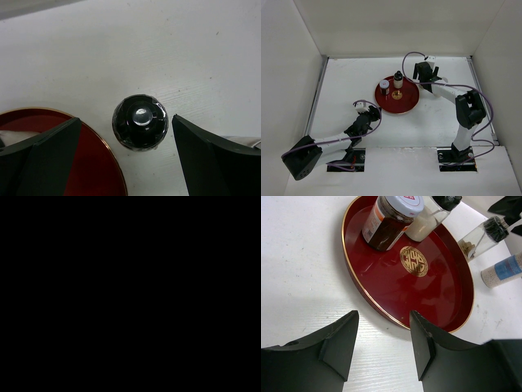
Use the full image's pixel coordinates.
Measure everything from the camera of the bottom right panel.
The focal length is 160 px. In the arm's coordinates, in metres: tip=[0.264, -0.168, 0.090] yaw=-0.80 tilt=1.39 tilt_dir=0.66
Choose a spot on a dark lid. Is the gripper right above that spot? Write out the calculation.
Dark lid: at (495, 229)
Going straight down, the gripper lands at: (354, 332)
Gap right in the picture ≈ 0.259 m
Gap up in the picture ≈ 0.236 m
Picture right, in the arm's axes = (cos(yaw), sin(yaw)) = (cos(-0.80), sin(-0.80)) = (0.697, -0.717)
Picture up, in the arm's axes = (-sin(yaw), cos(yaw)) = (0.717, 0.697)
Move = gap right * picture right + gap up * picture up = 0.259 * (0.697, -0.717) + 0.236 * (0.717, 0.697) = (0.350, -0.021) m
New position = tip + move = (0.264, -0.168) + (0.350, -0.021) = (0.614, -0.189) m
Distance to move = sqrt(0.350^2 + (-0.021)^2) = 0.351 m
Lined up (within 0.02 m)? 0.351 >= 0.02, so no
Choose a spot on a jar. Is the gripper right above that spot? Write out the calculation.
Jar: at (389, 222)
Going straight down, the gripper lands at: (354, 332)
Gap right in the picture ≈ 0.011 m
Gap up in the picture ≈ 0.140 m
Picture right, in the arm's axes = (cos(yaw), sin(yaw)) = (cos(-0.80), sin(-0.80)) = (0.697, -0.717)
Picture up, in the arm's axes = (-sin(yaw), cos(yaw)) = (0.717, 0.697)
Move = gap right * picture right + gap up * picture up = 0.011 * (0.697, -0.717) + 0.140 * (0.717, 0.697) = (0.108, 0.090) m
New position = tip + move = (0.264, -0.168) + (0.108, 0.090) = (0.372, -0.078) m
Distance to move = sqrt(0.108^2 + 0.090^2) = 0.141 m
Lined up (within 0.02 m)? 0.141 >= 0.02, so no
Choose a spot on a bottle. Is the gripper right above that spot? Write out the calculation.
Bottle: at (430, 218)
Going straight down, the gripper lands at: (354, 332)
Gap right in the picture ≈ 0.095 m
Gap up in the picture ≈ 0.204 m
Picture right, in the arm's axes = (cos(yaw), sin(yaw)) = (cos(-0.80), sin(-0.80)) = (0.697, -0.717)
Picture up, in the arm's axes = (-sin(yaw), cos(yaw)) = (0.717, 0.697)
Move = gap right * picture right + gap up * picture up = 0.095 * (0.697, -0.717) + 0.204 * (0.717, 0.697) = (0.212, 0.074) m
New position = tip + move = (0.264, -0.168) + (0.212, 0.074) = (0.476, -0.094) m
Distance to move = sqrt(0.212^2 + 0.074^2) = 0.225 m
Lined up (within 0.02 m)? 0.225 >= 0.02, so no
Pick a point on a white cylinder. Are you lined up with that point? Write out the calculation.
White cylinder: at (502, 271)
Going straight down, the gripper lands at: (354, 332)
Gap right in the picture ≈ 0.353 m
Gap up in the picture ≈ 0.188 m
Picture right, in the arm's axes = (cos(yaw), sin(yaw)) = (cos(-0.80), sin(-0.80)) = (0.697, -0.717)
Picture up, in the arm's axes = (-sin(yaw), cos(yaw)) = (0.717, 0.697)
Move = gap right * picture right + gap up * picture up = 0.353 * (0.697, -0.717) + 0.188 * (0.717, 0.697) = (0.381, -0.122) m
New position = tip + move = (0.264, -0.168) + (0.381, -0.122) = (0.645, -0.290) m
Distance to move = sqrt(0.381^2 + (-0.122)^2) = 0.400 m
Lined up (within 0.02 m)? 0.400 >= 0.02, so no
